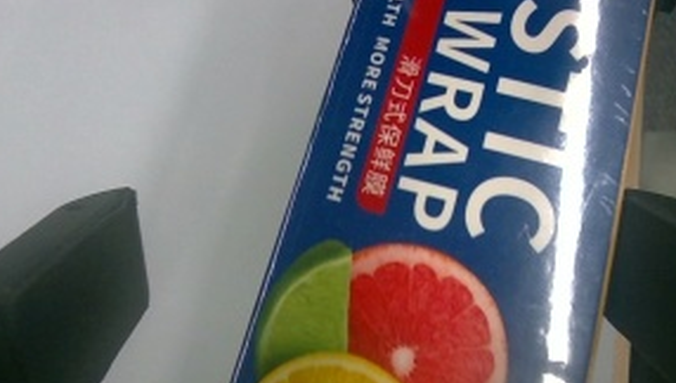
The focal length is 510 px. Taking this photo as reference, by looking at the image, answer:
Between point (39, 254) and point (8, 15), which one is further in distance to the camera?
point (8, 15)

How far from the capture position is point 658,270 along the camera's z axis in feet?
0.254

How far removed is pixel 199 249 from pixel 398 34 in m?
0.207

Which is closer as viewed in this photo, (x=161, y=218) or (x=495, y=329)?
(x=495, y=329)

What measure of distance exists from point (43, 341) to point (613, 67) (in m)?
0.094

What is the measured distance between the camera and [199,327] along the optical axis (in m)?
0.252

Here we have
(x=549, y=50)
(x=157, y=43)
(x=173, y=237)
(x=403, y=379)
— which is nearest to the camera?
(x=403, y=379)

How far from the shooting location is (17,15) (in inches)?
13.11

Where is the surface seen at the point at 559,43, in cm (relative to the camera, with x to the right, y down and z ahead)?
(3.7, -2.4, 8.7)

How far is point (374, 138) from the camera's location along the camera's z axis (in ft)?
0.264

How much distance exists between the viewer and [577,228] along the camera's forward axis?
74mm

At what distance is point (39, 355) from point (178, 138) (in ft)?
0.794

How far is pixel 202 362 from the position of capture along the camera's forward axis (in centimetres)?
24.5

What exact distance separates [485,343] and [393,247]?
18 mm

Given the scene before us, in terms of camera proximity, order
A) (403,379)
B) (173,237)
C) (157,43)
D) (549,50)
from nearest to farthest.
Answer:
(403,379)
(549,50)
(173,237)
(157,43)

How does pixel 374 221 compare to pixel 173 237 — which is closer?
pixel 374 221

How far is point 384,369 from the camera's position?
0.215 ft

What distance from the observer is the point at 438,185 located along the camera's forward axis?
77 millimetres

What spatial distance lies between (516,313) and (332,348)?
2.6 cm

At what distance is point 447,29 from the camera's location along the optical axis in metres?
0.088

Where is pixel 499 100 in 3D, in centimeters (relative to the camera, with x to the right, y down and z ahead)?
(2.6, -1.4, 8.3)

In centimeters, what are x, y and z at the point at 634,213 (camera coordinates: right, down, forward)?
(4.7, 0.4, 8.1)
